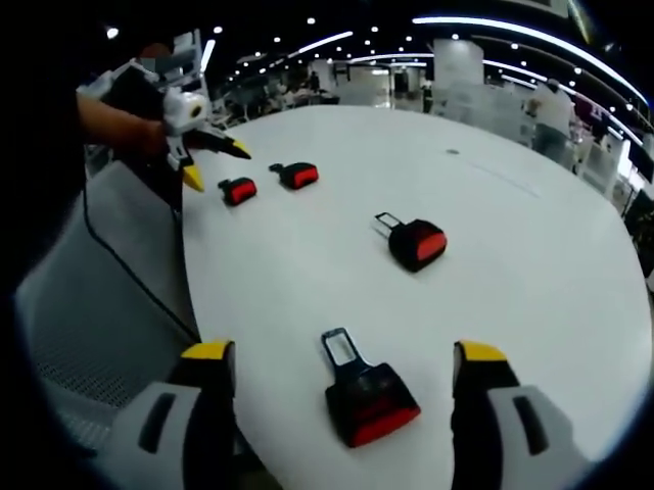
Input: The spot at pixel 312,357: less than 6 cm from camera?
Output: no
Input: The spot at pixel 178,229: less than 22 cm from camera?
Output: no
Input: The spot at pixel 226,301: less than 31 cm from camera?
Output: yes
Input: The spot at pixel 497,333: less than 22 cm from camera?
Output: yes
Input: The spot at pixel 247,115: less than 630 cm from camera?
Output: yes
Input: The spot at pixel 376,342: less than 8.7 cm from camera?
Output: no
